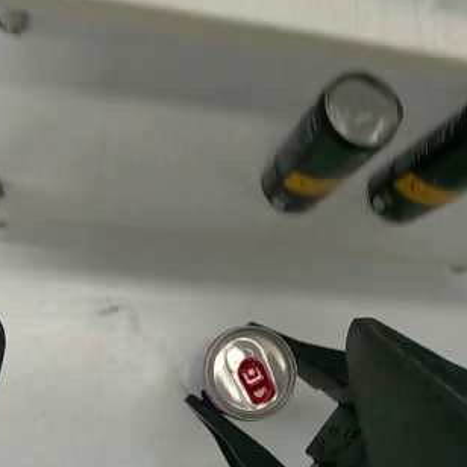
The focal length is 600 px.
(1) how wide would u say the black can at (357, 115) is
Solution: approx. 4.9cm
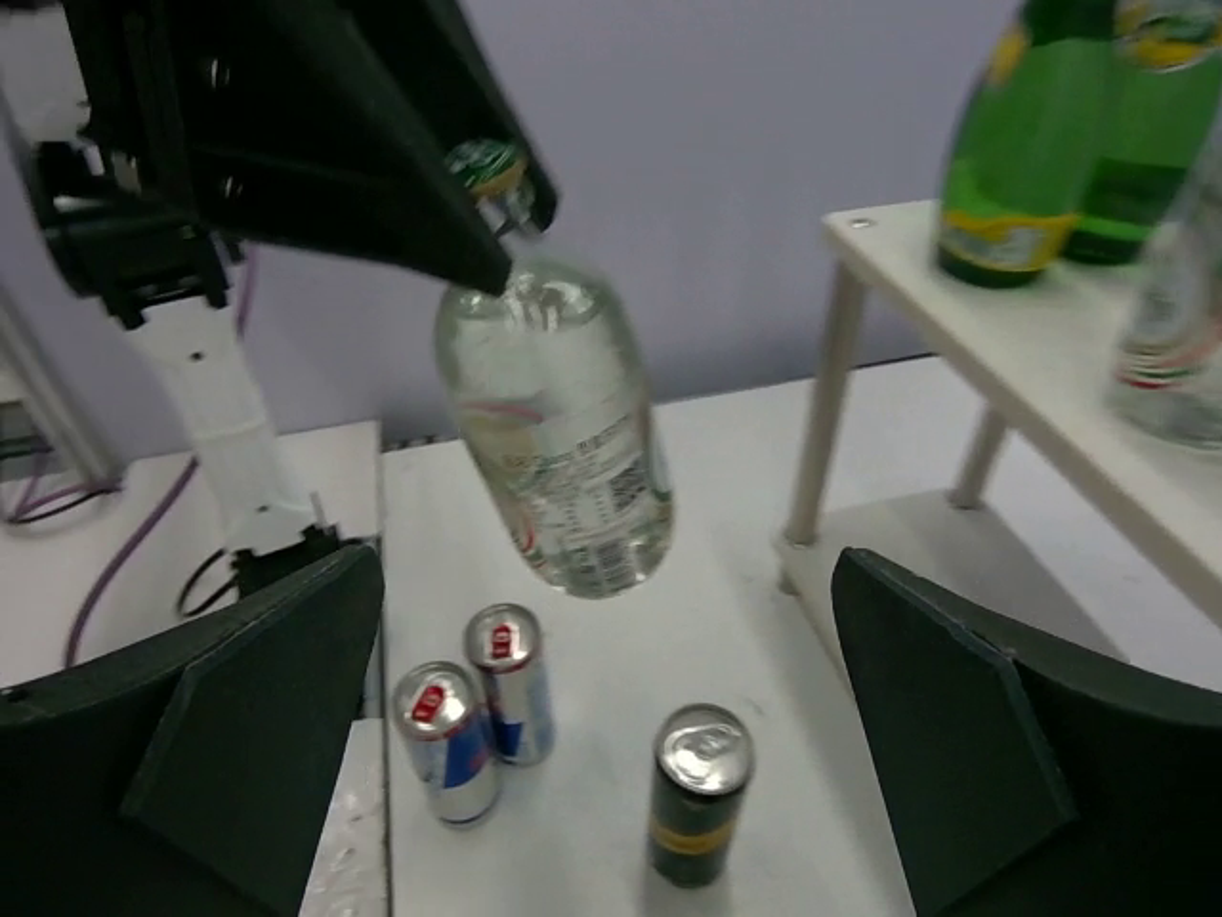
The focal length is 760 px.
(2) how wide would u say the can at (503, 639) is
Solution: approx. 4.3cm
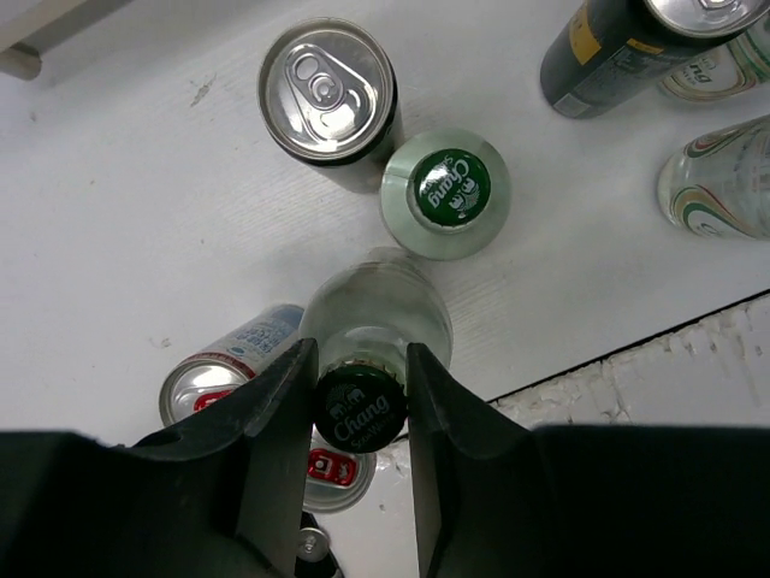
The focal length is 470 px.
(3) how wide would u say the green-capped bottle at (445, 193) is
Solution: approx. 5.8cm
